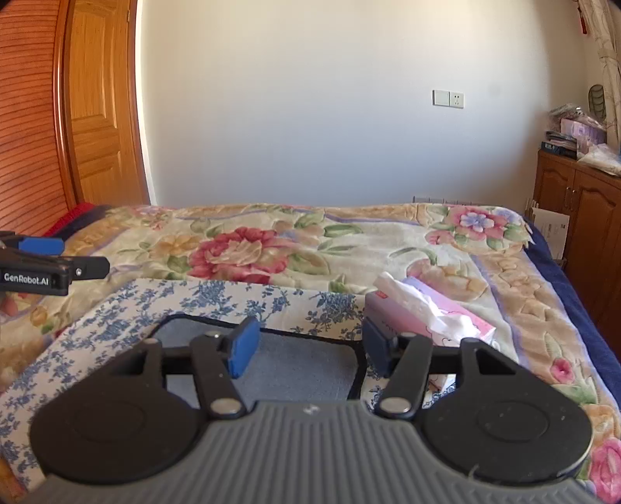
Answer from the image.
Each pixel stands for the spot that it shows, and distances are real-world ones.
Input: How much is the distance from the spot at pixel [379, 39] to the spot at pixel [453, 54]?
Output: 15.9 in
Input: is the spot at pixel [453, 54] further away than 80 in from cam
Output: nope
Input: Tell me whether the spot at pixel [415, 25] is closer to the camera than the spot at pixel [277, 34].
Output: yep
Input: From the camera's point of view, is the spot at pixel [135, 93] more than 25 in away?
Output: yep
Input: The spot at pixel [331, 277] vs the spot at pixel [379, 39]: is the first one nearer the camera?
Output: yep
Input: Where along the depth axis is the spot at pixel [416, 90], counting from the camera?
Output: 49.3 in
